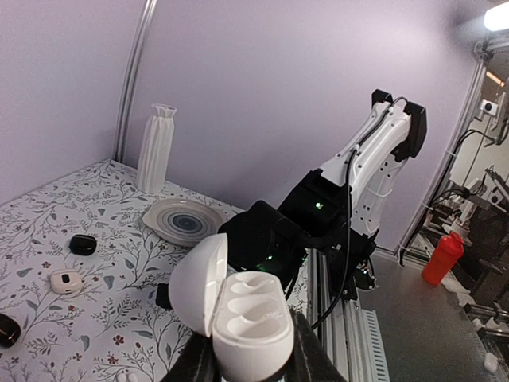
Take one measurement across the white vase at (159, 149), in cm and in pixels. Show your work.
Actual size ≈ 7.8 cm
Opposite edges: (141, 146), (170, 151)
Apparent size = √((170 − 141)² + (151 − 146)²) = 29 px
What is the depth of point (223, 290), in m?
0.087
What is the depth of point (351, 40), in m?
0.641
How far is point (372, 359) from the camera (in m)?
0.396
